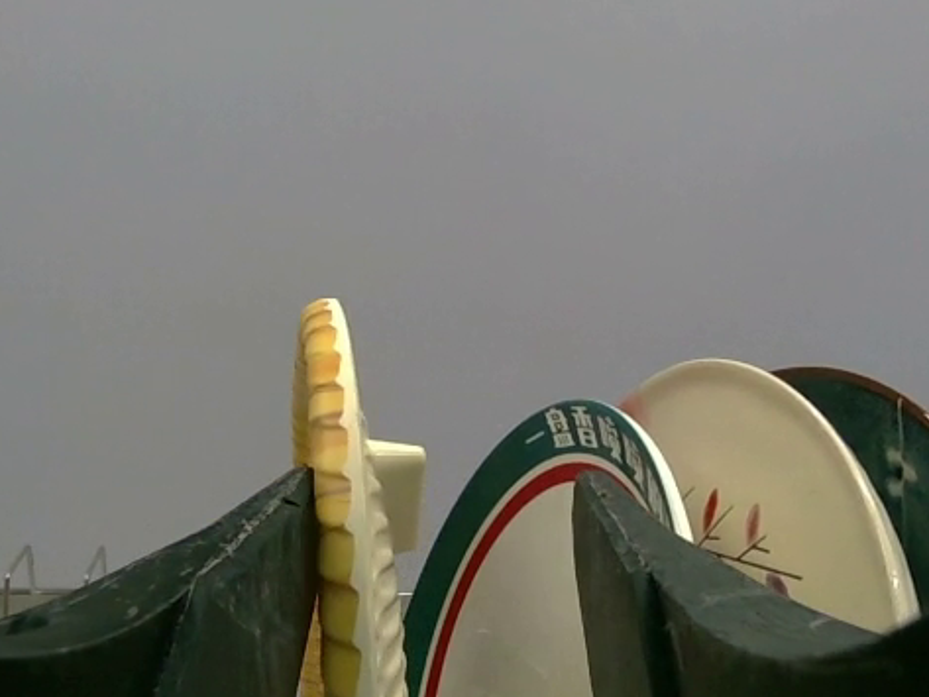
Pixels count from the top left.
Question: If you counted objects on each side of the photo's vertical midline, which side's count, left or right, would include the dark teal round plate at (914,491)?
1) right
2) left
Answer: 1

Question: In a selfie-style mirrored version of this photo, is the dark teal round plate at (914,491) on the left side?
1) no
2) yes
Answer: 2

